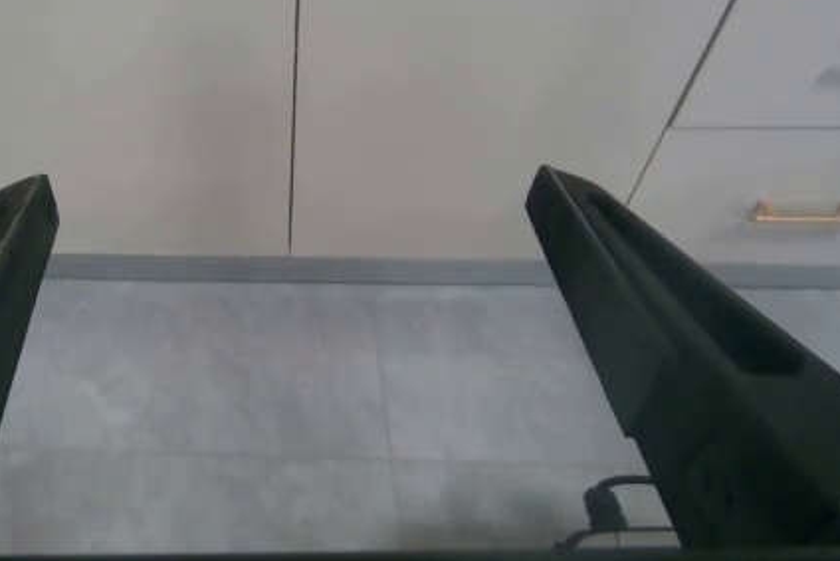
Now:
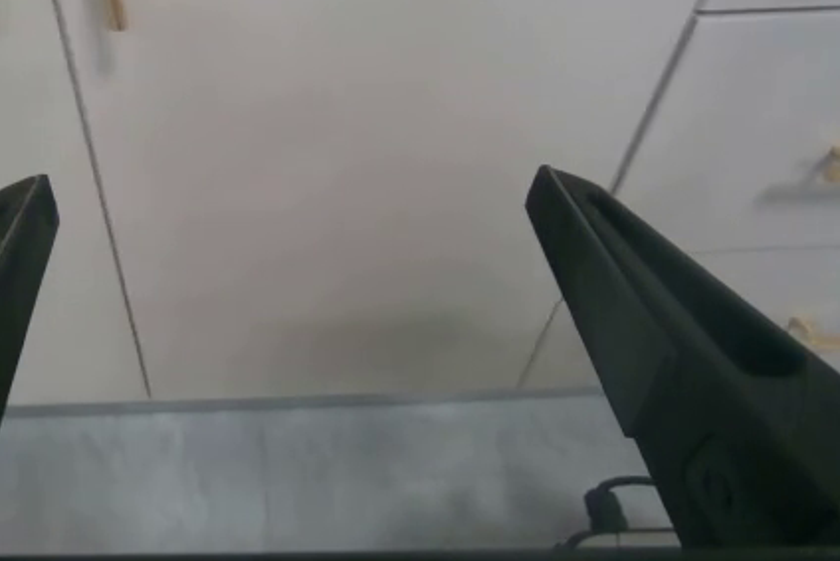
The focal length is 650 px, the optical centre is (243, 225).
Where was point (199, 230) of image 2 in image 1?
[365, 90]
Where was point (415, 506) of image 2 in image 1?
[499, 360]
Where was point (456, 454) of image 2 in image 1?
[533, 325]
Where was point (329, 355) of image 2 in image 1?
[443, 217]
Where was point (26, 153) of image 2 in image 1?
[253, 15]
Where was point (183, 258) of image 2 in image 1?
[347, 116]
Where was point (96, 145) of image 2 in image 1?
[305, 11]
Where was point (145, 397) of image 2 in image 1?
[282, 251]
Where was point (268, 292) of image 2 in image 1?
[406, 151]
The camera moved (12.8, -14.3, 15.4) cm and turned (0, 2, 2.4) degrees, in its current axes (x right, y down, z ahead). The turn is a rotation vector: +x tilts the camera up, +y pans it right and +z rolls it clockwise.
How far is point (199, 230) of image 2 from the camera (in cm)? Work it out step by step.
Same point in image 1: (365, 90)
Lens distortion: small
With the camera's turn undone = (365, 90) rotated by (0, -2, -2.4) degrees = (336, 86)
Shift in y = 86 - 230 = -144 px
Pixels from centre = 86 - 225 = -139 px
Depth = (focal length · move down - pixels from centre · move ahead) / shift = (650 · (-14.3) - (-139) · 15.4) / (-144) = (-9295 - (-2140.6)) / (-144) = -7154.4 / (-144) = 49.7 cm
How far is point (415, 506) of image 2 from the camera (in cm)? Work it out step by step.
Same point in image 1: (499, 360)
Lens distortion: small
With the camera's turn undone = (499, 360) rotated by (0, -2, -2.4) degrees = (478, 348)
Shift in y = 348 - 506 = -158 px
Pixels from centre = 348 - 225 = 123 px
Depth = (focal length · move down - pixels from centre · move ahead) / shift = (650 · (-14.3) - 123 · 15.4) / (-158) = (-9295 - 1894.2) / (-158) = -11189.2 / (-158) = 70.8 cm
